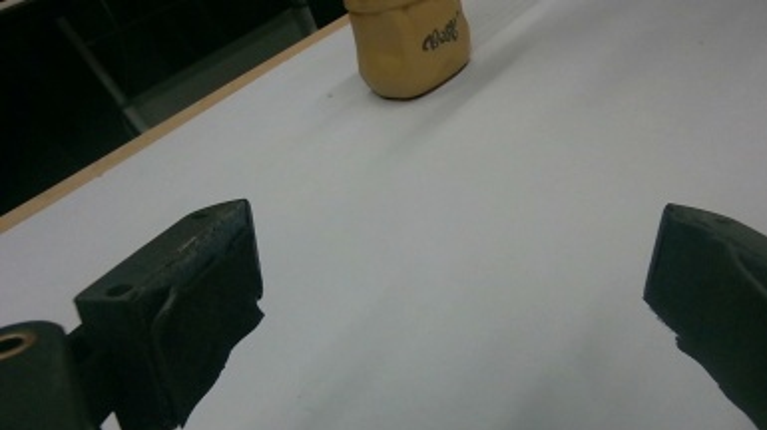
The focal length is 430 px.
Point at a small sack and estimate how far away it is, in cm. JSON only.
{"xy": [407, 48], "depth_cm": 27.8}
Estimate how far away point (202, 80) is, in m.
1.540
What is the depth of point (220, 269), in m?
0.083
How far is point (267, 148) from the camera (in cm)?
31.0
